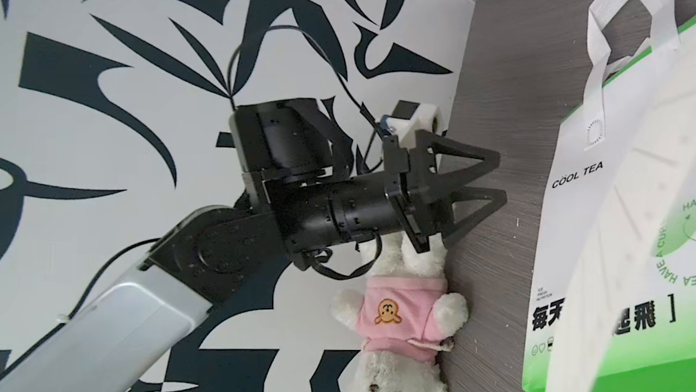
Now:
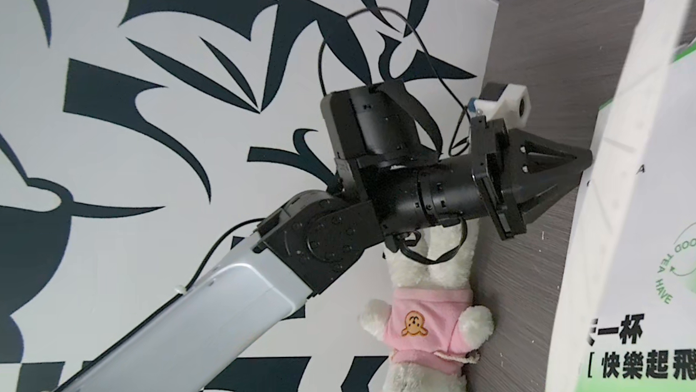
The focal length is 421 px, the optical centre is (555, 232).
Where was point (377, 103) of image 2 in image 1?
moved
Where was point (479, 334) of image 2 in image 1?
[454, 321]
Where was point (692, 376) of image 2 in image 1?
[651, 324]
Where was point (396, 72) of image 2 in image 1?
[371, 63]
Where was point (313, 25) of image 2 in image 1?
[288, 12]
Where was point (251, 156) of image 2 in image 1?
[221, 142]
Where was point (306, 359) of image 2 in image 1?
[273, 352]
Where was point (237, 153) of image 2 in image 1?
[205, 138]
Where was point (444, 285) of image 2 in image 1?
[418, 274]
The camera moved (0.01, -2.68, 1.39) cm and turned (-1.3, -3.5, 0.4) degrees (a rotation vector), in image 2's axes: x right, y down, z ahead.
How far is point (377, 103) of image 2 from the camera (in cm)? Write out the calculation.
Match in image 1: it moved, so can't triangulate
Depth by eye ≈ 34.4 cm
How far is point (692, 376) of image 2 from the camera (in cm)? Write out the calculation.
Match in image 1: (651, 324)
Lens distortion: small, but non-square pixels can throw off triangulation
Depth by eye ≈ 22.7 cm
